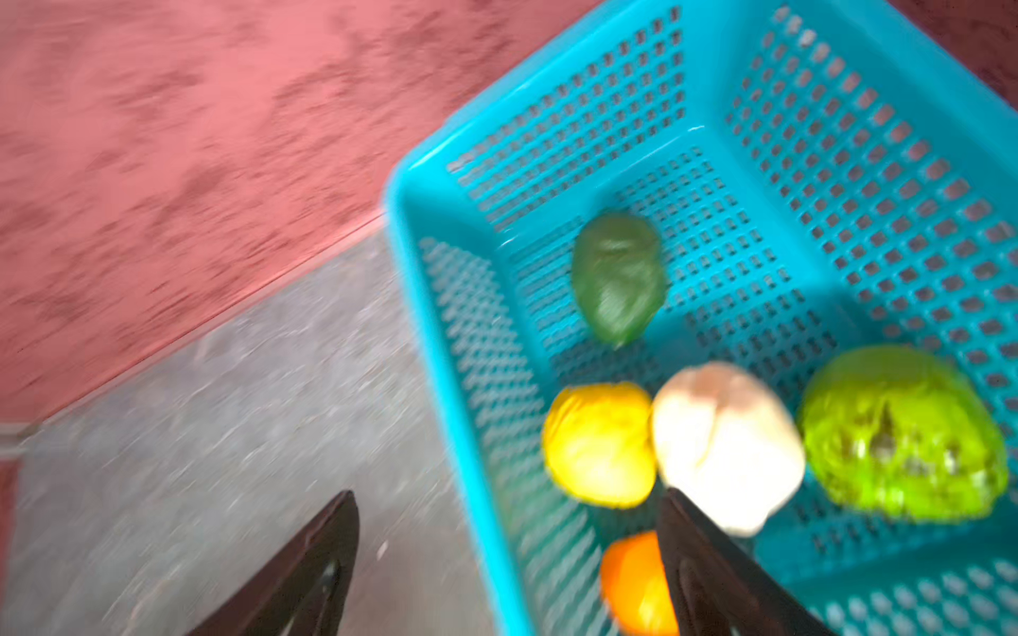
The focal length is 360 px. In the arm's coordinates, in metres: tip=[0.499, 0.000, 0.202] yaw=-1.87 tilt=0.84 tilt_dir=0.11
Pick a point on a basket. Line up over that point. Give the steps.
Basket: at (811, 151)
Going straight down, the gripper lands at: (584, 463)
Gap right in the picture ≈ 0.137 m
Gap up in the picture ≈ 0.159 m
Picture right, in the arm's axes = (cos(yaw), sin(yaw)) = (cos(-1.87), sin(-1.87)) = (-0.295, -0.956)
Picture up, in the arm's axes = (-sin(yaw), cos(yaw)) = (0.956, -0.295)
Move = gap right × picture right + gap up × picture up = 0.137 × (-0.295, -0.956) + 0.159 × (0.956, -0.295) = (0.112, -0.178) m
Target = tip + move = (0.499, 0.000) + (0.112, -0.178) = (0.611, -0.178) m
Length of the move = √(0.112² + (-0.178)²) = 0.210 m
Lined up before the move (within 0.02 m)? 0.210 ≥ 0.02, so no
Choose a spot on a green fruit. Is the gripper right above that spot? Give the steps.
Green fruit: at (906, 453)
Going straight down, the gripper lands at: (584, 463)
Gap right in the picture ≈ 0.134 m
Gap up in the picture ≈ 0.009 m
Picture right, in the arm's axes = (cos(yaw), sin(yaw)) = (cos(-1.87), sin(-1.87)) = (-0.295, -0.956)
Picture up, in the arm's axes = (-sin(yaw), cos(yaw)) = (0.956, -0.295)
Move = gap right × picture right + gap up × picture up = 0.134 × (-0.295, -0.956) + 0.009 × (0.956, -0.295) = (-0.031, -0.131) m
Target = tip + move = (0.499, 0.000) + (-0.031, -0.131) = (0.468, -0.131) m
Length of the move = √((-0.031)² + (-0.131)²) = 0.135 m
Lined up (within 0.02 m)? 0.135 ≥ 0.02, so no
